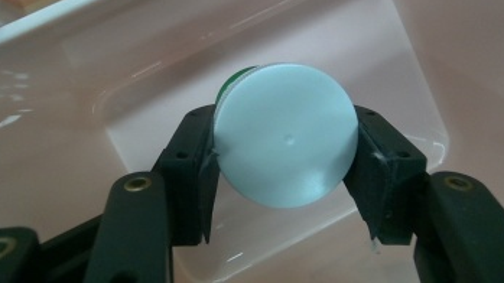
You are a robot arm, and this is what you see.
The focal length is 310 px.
In this image, the depth of the pale round disc near (285, 117) is roughly 86 mm.
The physical width of the pale round disc near (285, 117) comes out to 40 mm.
